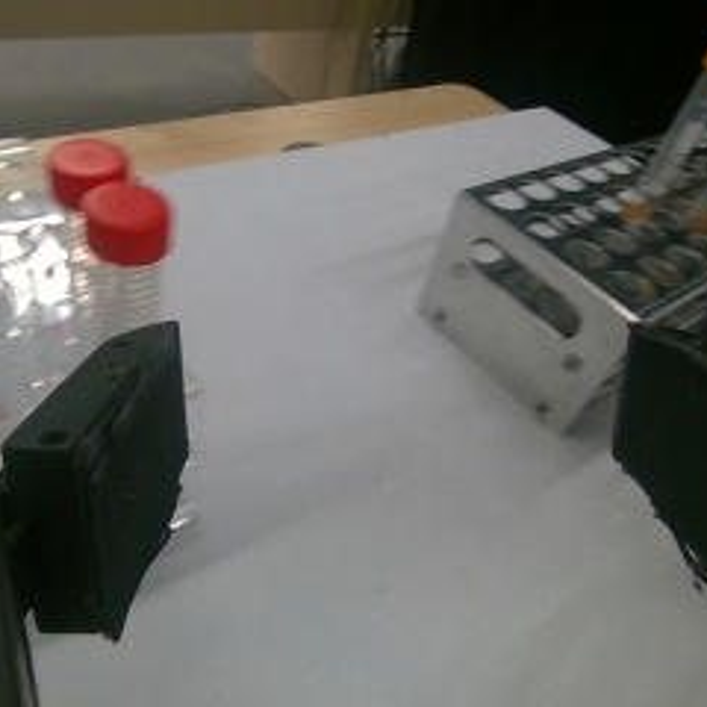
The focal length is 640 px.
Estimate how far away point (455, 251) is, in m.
0.309
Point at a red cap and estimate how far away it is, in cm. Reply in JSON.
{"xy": [86, 163], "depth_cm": 15.9}
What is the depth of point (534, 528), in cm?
25.8
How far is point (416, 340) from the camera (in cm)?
32.8
